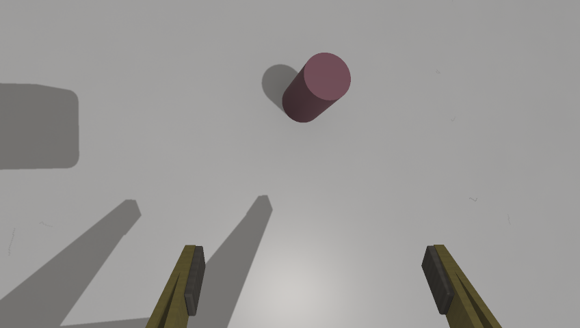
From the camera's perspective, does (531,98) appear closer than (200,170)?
No

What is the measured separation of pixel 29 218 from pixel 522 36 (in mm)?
301

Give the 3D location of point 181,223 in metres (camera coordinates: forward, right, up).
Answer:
(0.191, -0.052, -0.028)

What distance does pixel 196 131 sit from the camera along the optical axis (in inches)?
7.84

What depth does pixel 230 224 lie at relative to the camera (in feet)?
0.645

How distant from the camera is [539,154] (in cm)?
25.2

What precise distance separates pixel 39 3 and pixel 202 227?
5.15 inches

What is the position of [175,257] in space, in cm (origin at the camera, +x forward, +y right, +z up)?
(18.8, -5.4, -4.4)

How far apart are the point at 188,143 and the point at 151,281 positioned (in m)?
0.067

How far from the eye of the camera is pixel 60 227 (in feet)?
0.582

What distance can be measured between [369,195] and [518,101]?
122 mm

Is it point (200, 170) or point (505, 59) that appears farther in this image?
point (505, 59)

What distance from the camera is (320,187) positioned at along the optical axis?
0.694ft

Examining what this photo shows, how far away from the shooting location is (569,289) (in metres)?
0.243

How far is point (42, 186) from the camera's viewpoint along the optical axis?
178 millimetres

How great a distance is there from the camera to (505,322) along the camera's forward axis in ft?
0.749

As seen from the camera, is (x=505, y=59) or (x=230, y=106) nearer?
(x=230, y=106)

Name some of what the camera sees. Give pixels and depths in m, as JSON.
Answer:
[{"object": "cylinder", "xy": [316, 87], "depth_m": 0.175}]
